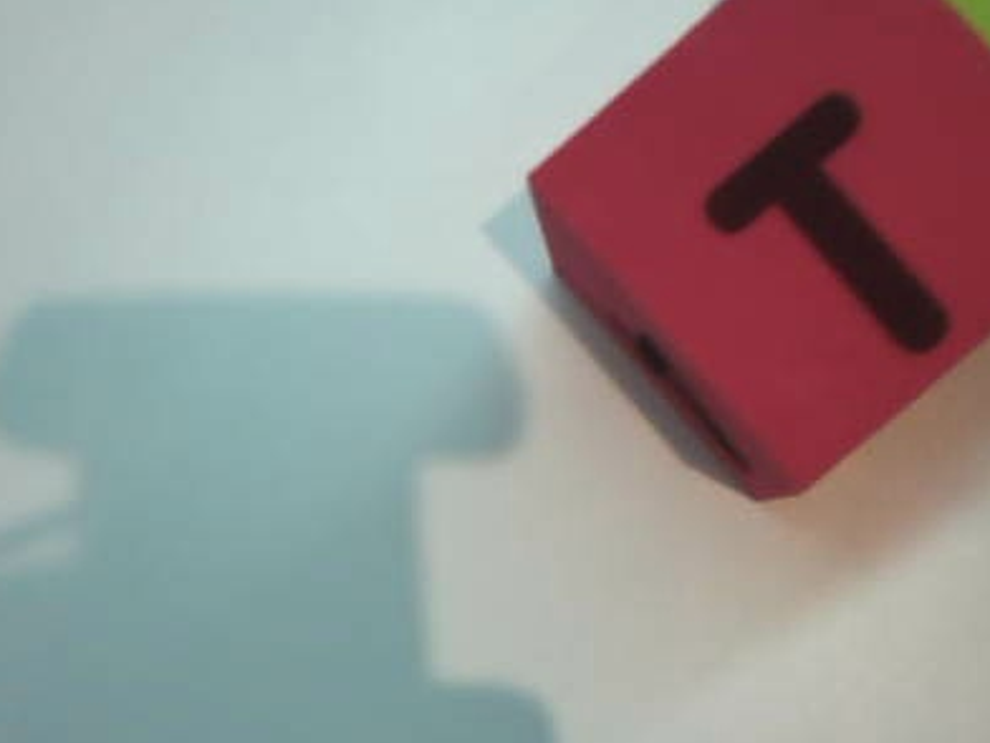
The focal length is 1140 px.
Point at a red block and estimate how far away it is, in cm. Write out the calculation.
Pixel: (829, 193)
Edge pixels: (673, 49), (955, 360)
Span in the image = sqrt((955 - 673)^2 + (360 - 49)^2) = 420 px
Physical span ≈ 4.8 cm
Depth = focal length * physical span / span in the image = 1140 * 4.8 / 420 = 13.0 cm
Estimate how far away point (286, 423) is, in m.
0.187
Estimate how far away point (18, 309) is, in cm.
19.2
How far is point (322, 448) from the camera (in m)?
0.187
